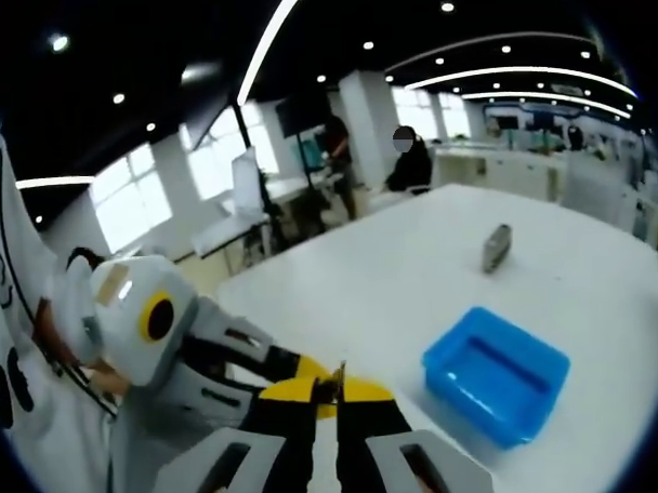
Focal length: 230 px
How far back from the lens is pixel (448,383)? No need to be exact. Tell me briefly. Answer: Roughly 19 cm from the viewpoint.
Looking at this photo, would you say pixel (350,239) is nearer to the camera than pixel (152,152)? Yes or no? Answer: yes
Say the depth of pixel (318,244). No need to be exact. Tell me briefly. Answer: Close to 72 cm.
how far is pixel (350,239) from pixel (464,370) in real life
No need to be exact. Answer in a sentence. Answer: I get 52 cm.
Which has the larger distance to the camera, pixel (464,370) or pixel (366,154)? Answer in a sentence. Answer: That would be pixel (366,154).
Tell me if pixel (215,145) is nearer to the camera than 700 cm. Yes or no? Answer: yes
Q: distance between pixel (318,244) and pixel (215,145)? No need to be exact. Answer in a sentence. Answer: That's roughly 382 cm.
